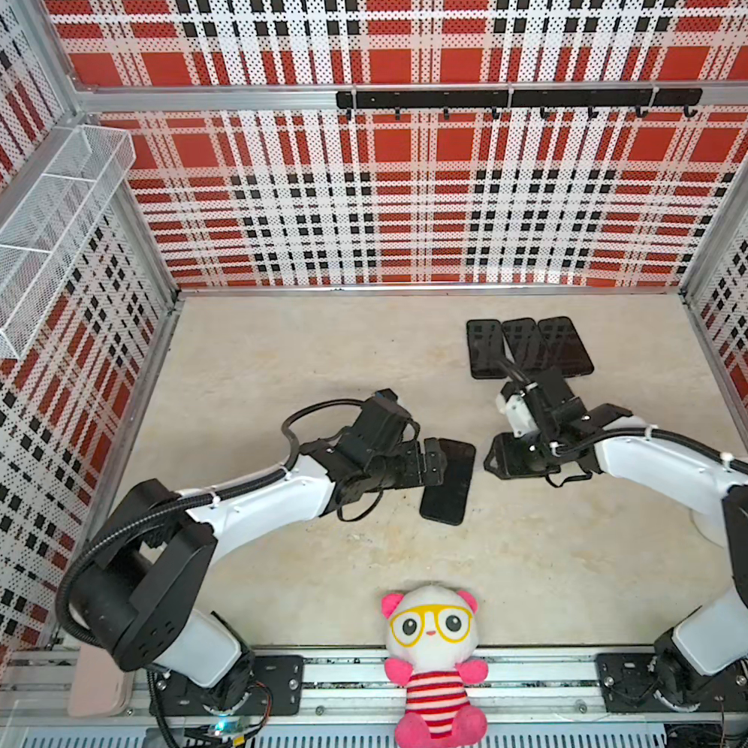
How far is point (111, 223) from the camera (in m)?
1.055
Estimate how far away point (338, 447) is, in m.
0.701
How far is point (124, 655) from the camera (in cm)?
42.6
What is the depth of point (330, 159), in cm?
103.6
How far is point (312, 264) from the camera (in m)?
1.249
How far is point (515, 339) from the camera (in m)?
1.154
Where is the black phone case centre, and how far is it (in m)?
(488, 357), 1.132 m
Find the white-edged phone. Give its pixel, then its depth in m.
(562, 339), 1.145 m
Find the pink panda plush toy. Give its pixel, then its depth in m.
(432, 628), 0.722 m
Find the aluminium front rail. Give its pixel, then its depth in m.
(349, 686), 0.760 m
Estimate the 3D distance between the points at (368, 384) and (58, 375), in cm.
52.4
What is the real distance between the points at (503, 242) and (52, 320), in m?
0.863
